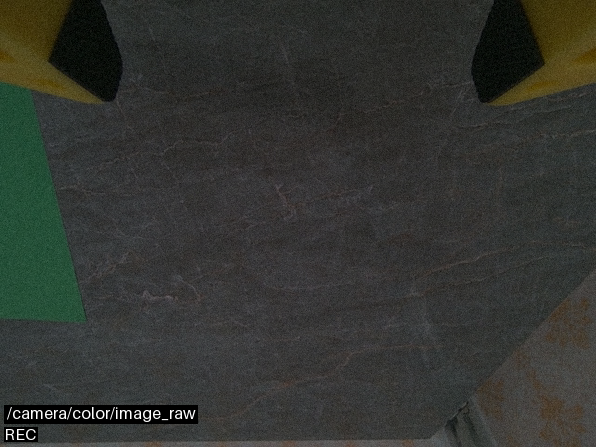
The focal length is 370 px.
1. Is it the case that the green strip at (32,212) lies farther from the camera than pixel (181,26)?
Yes.
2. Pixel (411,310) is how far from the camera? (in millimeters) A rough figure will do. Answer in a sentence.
I'd say 263 millimeters.
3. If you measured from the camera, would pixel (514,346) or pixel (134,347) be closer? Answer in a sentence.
Pixel (134,347) is closest.
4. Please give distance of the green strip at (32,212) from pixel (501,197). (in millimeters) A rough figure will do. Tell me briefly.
About 252 millimeters.
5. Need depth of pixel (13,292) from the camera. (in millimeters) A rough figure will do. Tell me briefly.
216 millimeters or so.
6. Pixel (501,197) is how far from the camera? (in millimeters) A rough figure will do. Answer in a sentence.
I'd estimate 207 millimeters.
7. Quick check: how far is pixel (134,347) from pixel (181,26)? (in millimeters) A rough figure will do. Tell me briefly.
Just about 216 millimeters.
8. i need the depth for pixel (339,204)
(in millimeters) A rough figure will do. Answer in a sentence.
Pixel (339,204) sits about 199 millimeters away.
